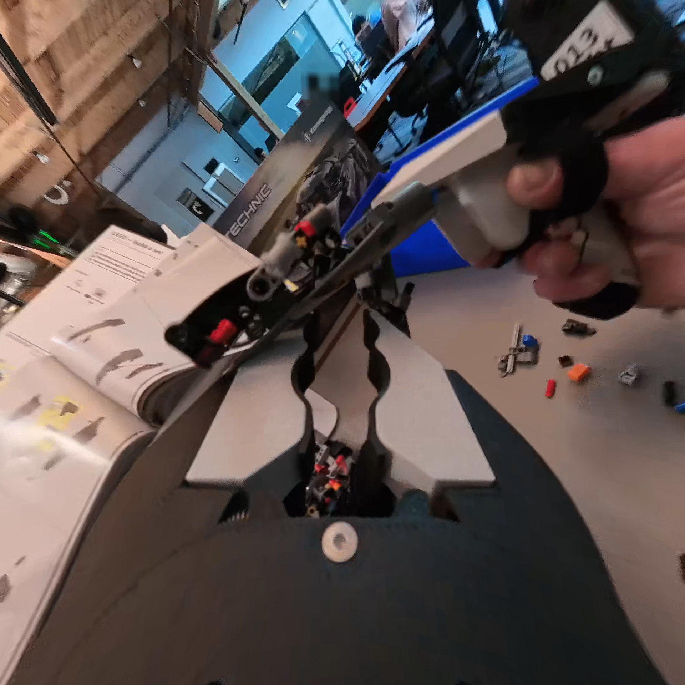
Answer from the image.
The distance from the camera to the instruction booklet located at [122, 333] exceeds that to the dark lego assembly located at [282, 282] by 24 cm.
The spot at pixel [569, 197] and the blue bin located at [419, 244] differ in depth, and the closer of them is the spot at pixel [569, 197].
Relative to the camera, the spot at pixel [416, 75] sits at a depth of 182 cm.
The camera is separated from the spot at pixel [42, 391] by 32 cm.
The straight-line distance between the dark lego assembly located at [282, 282] and the blue bin located at [419, 244] is 34 cm.
Given the spot at pixel [382, 122] and the spot at pixel [187, 13], the farther one from the lens is the spot at pixel [187, 13].
The Euclidean distance from the instruction booklet located at [122, 333] to the spot at pixel [382, 122] measures 260 cm.
